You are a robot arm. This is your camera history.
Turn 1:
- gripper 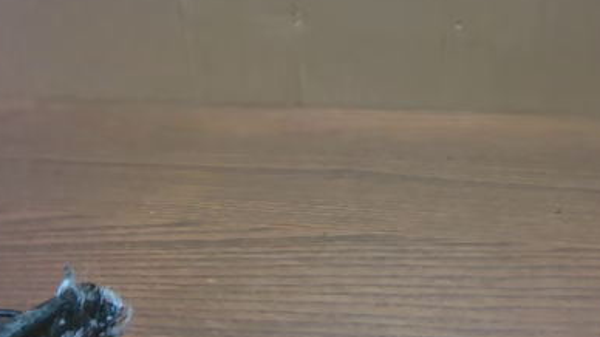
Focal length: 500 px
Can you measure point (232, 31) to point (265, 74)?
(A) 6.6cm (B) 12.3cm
(A)
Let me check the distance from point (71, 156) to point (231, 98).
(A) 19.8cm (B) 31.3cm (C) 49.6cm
(A)
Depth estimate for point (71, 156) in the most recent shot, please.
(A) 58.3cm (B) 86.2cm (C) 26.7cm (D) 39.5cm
(A)
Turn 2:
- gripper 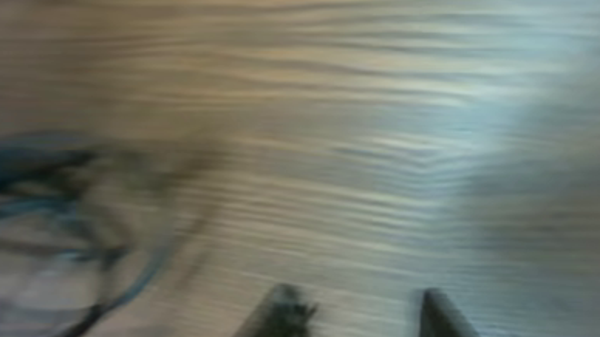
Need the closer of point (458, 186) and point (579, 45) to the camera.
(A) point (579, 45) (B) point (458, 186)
(A)
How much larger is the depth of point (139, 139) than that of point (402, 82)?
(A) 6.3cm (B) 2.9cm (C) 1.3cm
(A)
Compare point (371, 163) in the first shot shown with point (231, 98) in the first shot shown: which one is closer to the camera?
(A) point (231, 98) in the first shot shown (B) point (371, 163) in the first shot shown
(B)
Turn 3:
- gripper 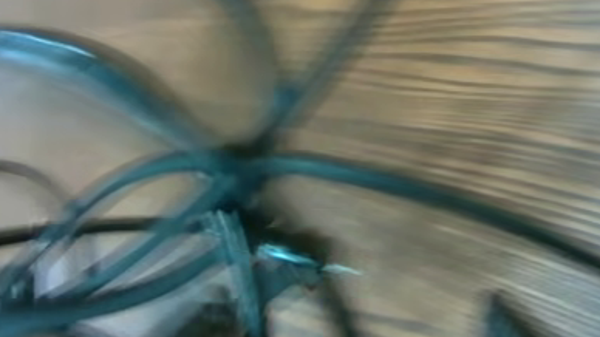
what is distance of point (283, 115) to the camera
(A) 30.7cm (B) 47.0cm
(A)
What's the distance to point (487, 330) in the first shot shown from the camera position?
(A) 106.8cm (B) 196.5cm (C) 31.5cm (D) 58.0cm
(C)
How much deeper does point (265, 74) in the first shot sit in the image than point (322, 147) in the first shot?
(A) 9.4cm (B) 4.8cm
(A)
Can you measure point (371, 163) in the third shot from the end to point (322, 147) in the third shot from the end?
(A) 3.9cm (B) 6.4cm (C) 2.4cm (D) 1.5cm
(B)
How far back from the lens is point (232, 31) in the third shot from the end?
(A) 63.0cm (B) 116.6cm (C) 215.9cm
(A)
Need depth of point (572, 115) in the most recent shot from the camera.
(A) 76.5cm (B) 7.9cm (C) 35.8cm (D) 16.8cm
(D)
